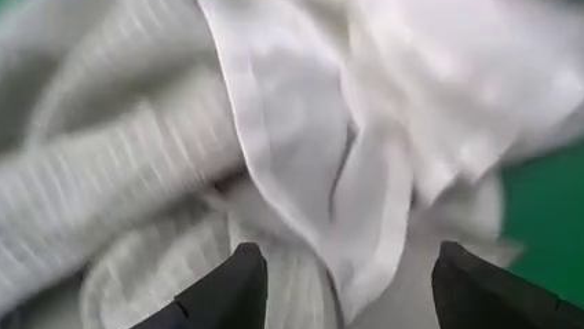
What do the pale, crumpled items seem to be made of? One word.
Fabric
how far between the ribbed light grey towel at (68, 214) and the plain white towel at (413, 47)
No need to be exact.
7 in
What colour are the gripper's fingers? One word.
Black
Please report the distance between the lens and the ribbed light grey towel at (68, 214). No need to be exact.
8 in
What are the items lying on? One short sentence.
They are lying on a plain green surface.
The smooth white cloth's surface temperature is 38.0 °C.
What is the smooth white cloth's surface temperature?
38.0 °C
Tell me the distance from the viewpoint to the spot at pixel (30, 291). No need to be exact.
8 in
Is the spot at pixel (101, 15) less than 5 in from the camera?
no
